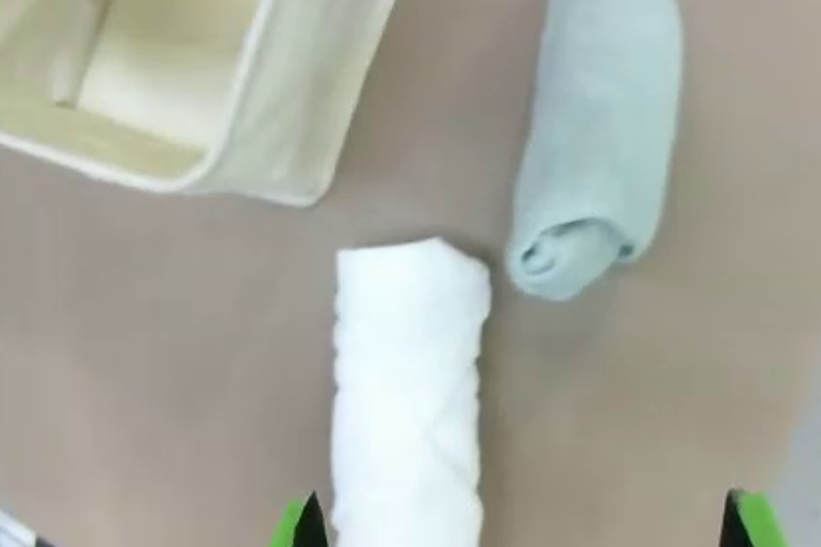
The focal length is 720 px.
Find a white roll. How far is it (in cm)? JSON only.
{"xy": [414, 302], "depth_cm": 35.3}
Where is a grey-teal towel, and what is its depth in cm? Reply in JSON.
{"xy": [597, 26], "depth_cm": 33.0}
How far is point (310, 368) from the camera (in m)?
0.444
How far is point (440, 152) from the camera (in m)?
0.420
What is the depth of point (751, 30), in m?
0.394
